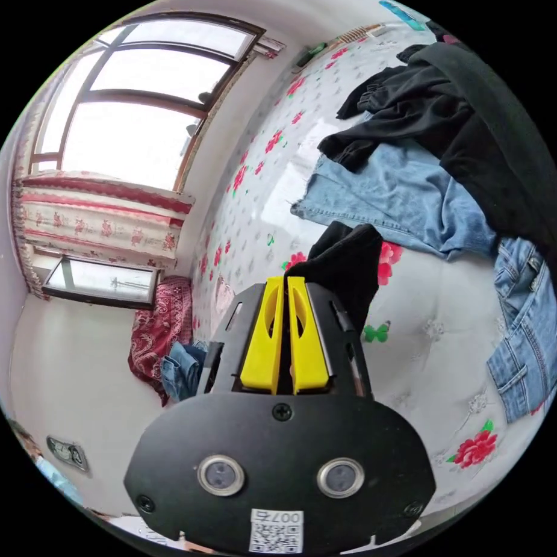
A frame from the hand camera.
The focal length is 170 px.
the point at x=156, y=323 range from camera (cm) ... 137.7
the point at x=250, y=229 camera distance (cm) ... 70.9
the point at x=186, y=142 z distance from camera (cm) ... 104.9
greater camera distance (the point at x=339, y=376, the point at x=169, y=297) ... point at x=169, y=297
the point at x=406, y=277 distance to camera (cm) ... 22.2
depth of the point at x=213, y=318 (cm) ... 80.8
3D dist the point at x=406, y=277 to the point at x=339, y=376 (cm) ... 24.3
